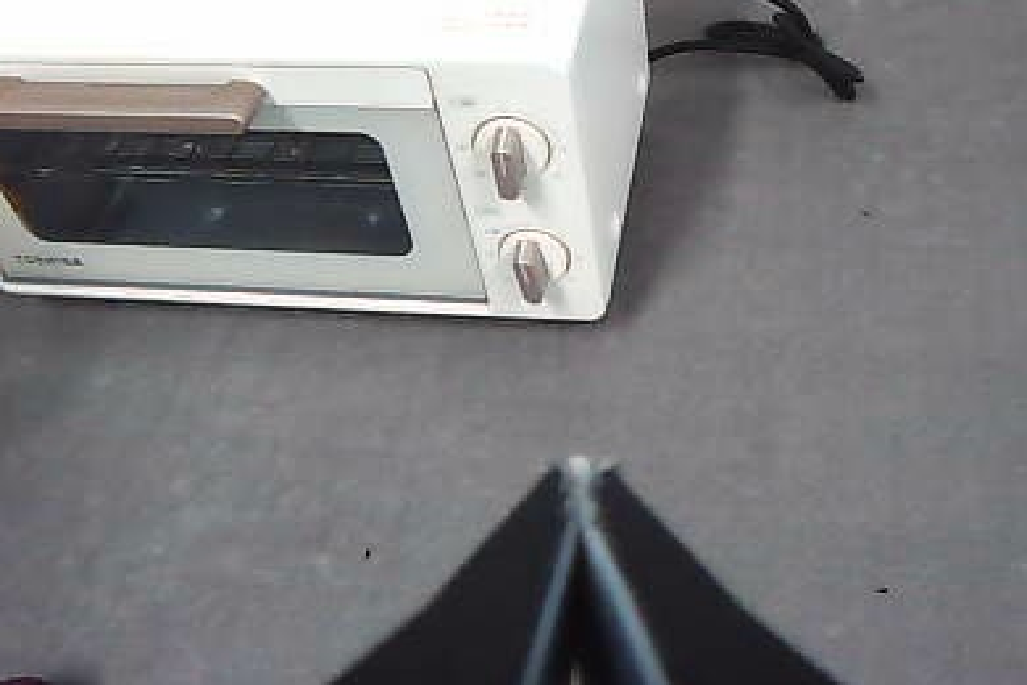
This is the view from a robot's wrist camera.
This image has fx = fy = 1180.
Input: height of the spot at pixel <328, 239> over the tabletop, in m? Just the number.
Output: 0.074
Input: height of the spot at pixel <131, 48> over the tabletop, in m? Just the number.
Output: 0.203
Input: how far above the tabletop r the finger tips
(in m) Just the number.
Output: 0.402
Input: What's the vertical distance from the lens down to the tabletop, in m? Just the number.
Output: 0.518
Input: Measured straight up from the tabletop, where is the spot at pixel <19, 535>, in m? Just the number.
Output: 0.000
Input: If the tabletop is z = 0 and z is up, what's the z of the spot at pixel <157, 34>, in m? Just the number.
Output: 0.204
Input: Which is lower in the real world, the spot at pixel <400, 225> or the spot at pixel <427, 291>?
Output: spot at pixel <427, 291>
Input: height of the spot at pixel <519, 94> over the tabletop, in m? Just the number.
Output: 0.183
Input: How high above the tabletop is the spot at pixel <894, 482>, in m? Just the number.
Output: 0.000
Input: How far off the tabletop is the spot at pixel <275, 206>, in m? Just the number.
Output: 0.087
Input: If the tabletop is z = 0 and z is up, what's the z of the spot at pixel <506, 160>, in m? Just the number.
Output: 0.151
